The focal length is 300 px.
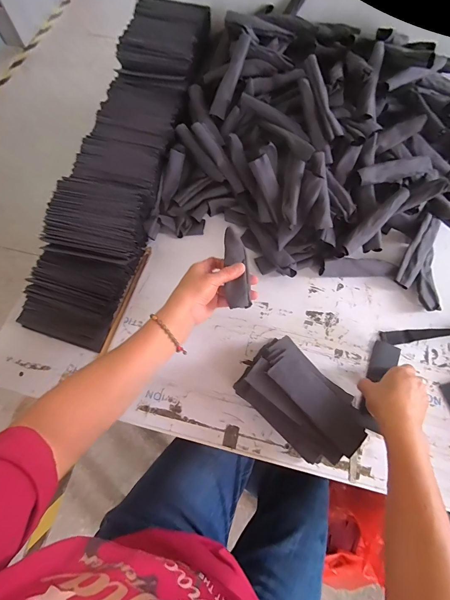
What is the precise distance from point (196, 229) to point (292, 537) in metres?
0.598

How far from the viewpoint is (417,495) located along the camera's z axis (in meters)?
0.323

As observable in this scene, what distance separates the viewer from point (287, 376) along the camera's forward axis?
0.446m

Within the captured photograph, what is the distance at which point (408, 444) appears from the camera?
0.357 m

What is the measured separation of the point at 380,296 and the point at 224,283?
317mm

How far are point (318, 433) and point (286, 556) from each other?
0.895ft

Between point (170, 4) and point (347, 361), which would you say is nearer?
point (347, 361)

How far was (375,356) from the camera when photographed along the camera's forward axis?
1.730 feet

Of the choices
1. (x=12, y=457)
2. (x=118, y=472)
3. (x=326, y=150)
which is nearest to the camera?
(x=12, y=457)

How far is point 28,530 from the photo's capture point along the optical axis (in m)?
0.280

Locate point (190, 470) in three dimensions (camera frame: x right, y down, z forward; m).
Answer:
(-0.059, 0.293, 0.518)

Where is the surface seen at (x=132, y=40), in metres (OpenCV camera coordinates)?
(-0.198, -0.555, 0.649)

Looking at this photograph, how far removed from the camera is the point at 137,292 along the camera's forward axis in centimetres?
56.8

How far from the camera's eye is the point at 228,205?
0.637 m

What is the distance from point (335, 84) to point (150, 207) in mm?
400

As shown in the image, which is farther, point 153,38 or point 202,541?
point 153,38

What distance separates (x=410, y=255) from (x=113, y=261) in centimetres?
53.6

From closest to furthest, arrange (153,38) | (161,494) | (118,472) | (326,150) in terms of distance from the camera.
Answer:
(161,494), (326,150), (153,38), (118,472)

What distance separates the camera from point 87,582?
238 mm

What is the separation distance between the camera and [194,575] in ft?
1.066

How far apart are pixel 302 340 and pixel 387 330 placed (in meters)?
0.155

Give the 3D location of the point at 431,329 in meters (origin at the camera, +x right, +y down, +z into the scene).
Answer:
(0.368, 0.052, 0.542)

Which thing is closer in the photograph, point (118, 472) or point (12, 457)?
point (12, 457)
